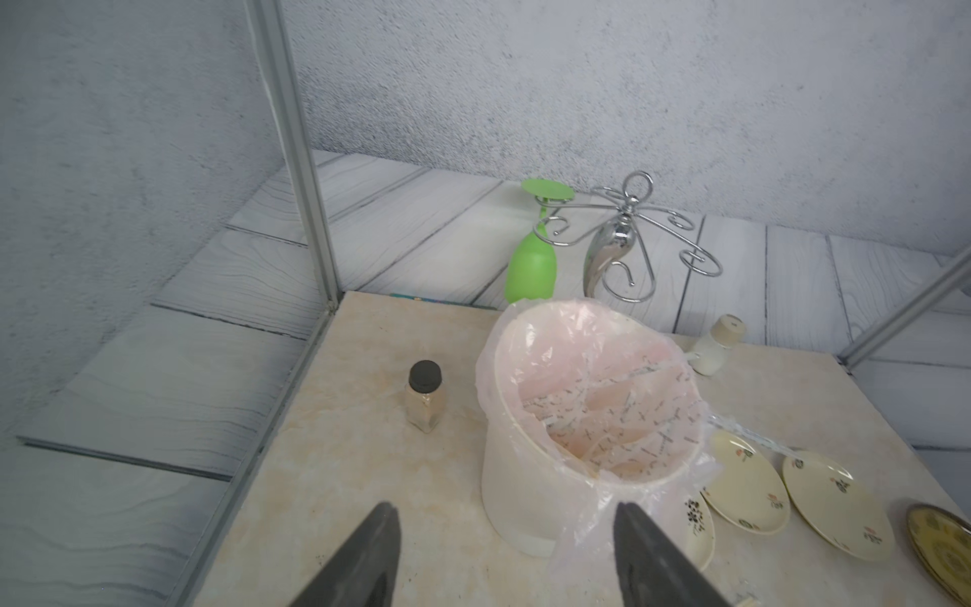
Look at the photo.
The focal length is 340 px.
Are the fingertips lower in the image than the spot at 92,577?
no
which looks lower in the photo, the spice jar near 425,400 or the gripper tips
the gripper tips
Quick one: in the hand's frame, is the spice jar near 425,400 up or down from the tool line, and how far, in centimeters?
down: 19.8
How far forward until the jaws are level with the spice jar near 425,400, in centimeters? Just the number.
29.0
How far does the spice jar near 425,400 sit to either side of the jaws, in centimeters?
left: 9.3
